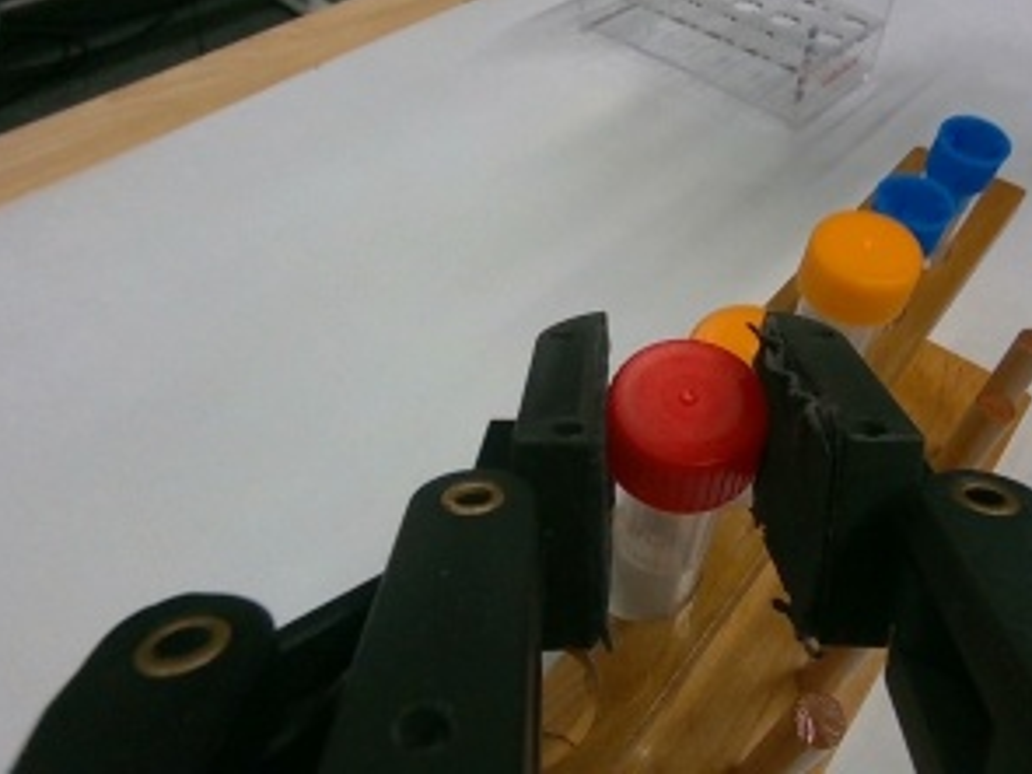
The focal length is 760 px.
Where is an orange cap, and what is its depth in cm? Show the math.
Location: (862, 257)
Endpoints: (808, 242), (908, 292)
Size in pixels = sqrt((908 - 808)^2 + (292 - 242)^2) = 112 px
Actual size ≈ 2.0 cm
Depth = focal length * actual size / size in pixels = 760 * 2.0 / 112 = 13.6 cm
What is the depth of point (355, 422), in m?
0.27
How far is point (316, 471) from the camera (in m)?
0.25
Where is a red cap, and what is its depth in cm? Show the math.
Location: (687, 401)
Endpoints: (687, 341), (687, 513)
Size in pixels = 513 - 341 = 172 px
Actual size ≈ 1.9 cm
Depth = focal length * actual size / size in pixels = 760 * 1.9 / 172 = 8.4 cm
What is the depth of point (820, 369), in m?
0.08
